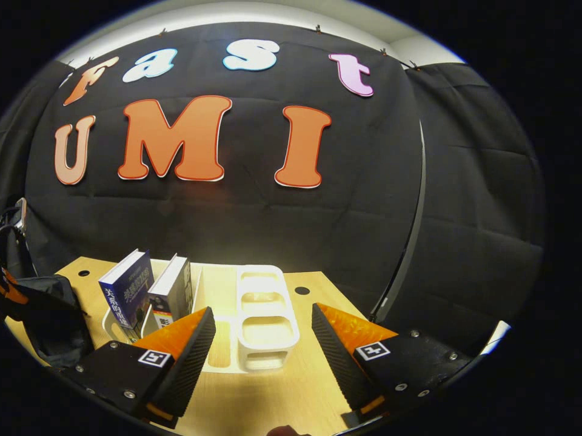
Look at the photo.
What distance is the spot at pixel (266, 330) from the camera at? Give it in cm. 24.5
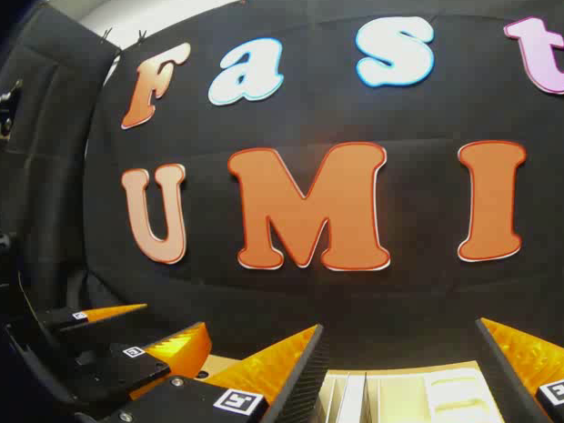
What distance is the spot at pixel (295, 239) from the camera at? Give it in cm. 64.0
